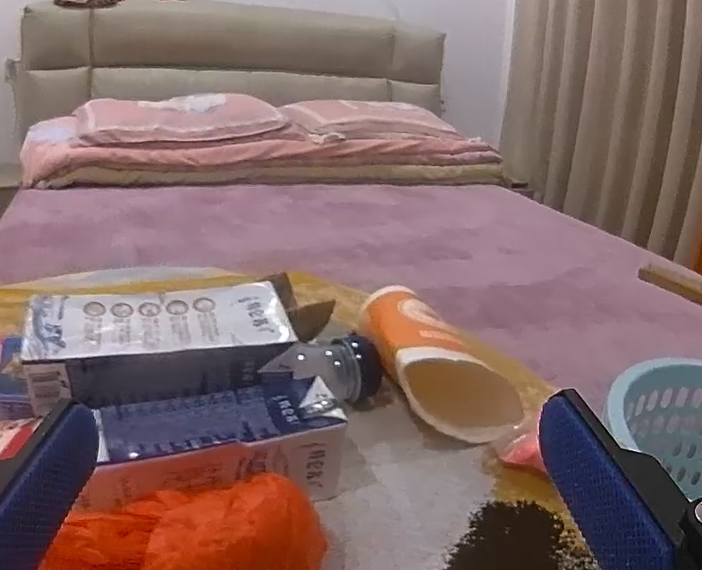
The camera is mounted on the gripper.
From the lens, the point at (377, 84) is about 92.3 in away.
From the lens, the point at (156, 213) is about 51.0 in away.
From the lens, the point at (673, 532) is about 2.5 in away.
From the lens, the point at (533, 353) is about 32.4 in away.
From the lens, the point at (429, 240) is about 51.5 in away.
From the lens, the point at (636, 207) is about 78.6 in away.
